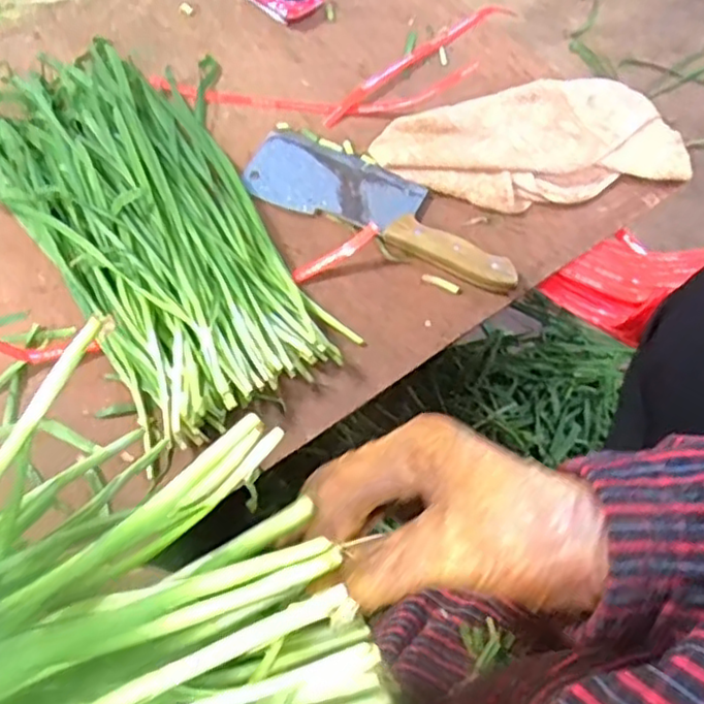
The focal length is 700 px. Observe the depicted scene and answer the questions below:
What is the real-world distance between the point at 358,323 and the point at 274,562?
0.360m

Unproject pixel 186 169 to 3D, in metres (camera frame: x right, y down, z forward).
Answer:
(-0.150, -0.165, 0.632)

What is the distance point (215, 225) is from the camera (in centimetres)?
60.5

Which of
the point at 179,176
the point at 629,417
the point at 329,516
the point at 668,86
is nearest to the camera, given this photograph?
the point at 329,516

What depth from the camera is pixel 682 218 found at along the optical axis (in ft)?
3.576

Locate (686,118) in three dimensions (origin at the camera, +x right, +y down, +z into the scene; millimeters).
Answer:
(589, -411, 1230)

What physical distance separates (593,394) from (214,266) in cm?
55.6

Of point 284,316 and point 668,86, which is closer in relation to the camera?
point 284,316

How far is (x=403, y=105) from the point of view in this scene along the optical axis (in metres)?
0.695

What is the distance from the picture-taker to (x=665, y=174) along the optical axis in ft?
2.200

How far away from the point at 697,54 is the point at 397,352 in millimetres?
1074

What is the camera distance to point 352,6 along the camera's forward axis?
2.645 feet

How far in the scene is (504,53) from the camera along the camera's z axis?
771mm

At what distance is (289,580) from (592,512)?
119 millimetres

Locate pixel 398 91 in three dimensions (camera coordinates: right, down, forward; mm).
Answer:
(49, -272, 729)

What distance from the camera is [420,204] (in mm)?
648

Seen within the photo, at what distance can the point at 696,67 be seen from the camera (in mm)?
1280

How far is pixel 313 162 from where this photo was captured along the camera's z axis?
0.676m

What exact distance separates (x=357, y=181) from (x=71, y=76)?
0.293 m

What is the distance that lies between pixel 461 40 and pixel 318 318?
1.275 ft

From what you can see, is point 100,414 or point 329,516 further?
point 100,414

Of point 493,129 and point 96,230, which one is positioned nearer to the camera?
point 96,230

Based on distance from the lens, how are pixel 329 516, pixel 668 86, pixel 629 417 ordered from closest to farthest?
pixel 329 516, pixel 629 417, pixel 668 86
